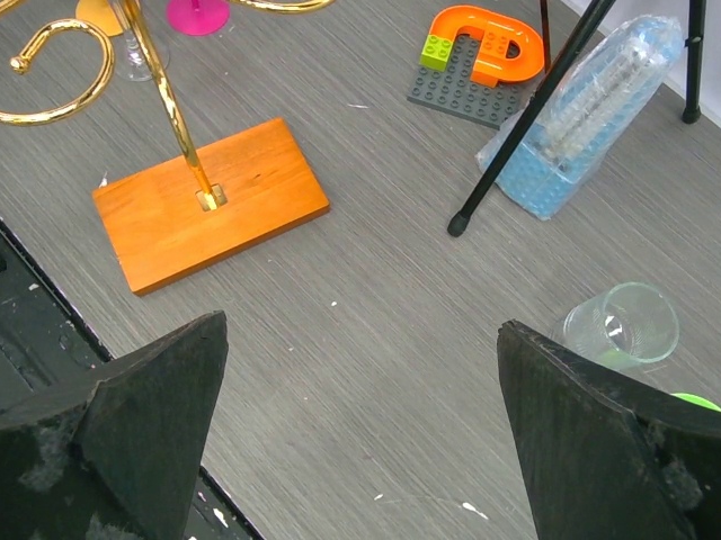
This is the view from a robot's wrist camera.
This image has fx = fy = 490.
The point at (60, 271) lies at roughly 0.487 m from the camera.
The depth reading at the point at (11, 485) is 0.062 m.
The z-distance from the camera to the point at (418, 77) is 0.587 m.
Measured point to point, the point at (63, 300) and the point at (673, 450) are 0.536 m apart.
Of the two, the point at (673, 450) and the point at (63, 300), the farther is the point at (63, 300).
